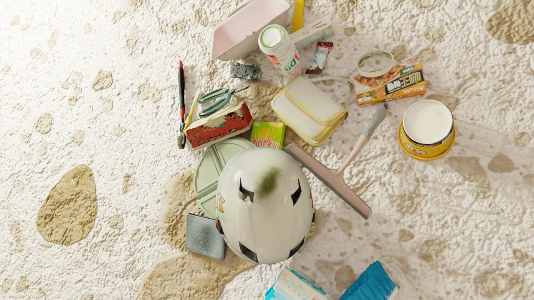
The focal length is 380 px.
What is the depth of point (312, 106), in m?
0.91
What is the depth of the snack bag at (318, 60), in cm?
96.2
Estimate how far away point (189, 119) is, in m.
1.03
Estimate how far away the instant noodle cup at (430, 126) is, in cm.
80.3
